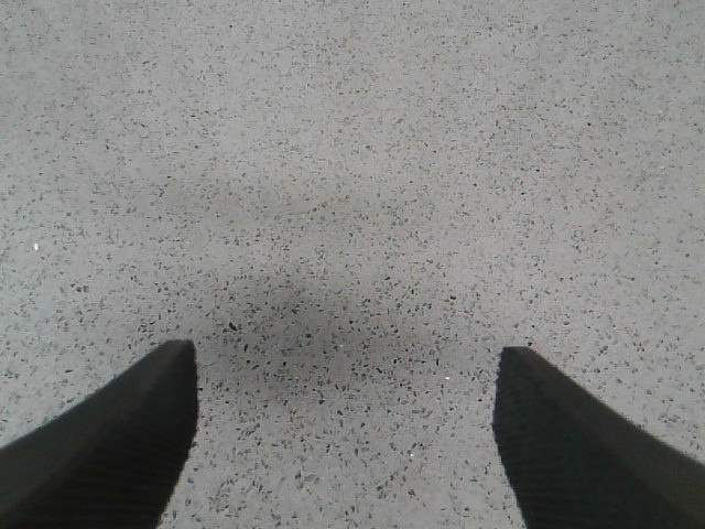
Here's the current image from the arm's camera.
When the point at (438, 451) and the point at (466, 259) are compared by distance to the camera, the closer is the point at (438, 451).
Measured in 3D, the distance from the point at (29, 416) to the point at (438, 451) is 8 inches.
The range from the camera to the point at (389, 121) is 14 inches.
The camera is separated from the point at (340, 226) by 12 inches.
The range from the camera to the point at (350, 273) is 12 inches.
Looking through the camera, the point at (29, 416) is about 10 inches away.
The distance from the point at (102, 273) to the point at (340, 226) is 5 inches.
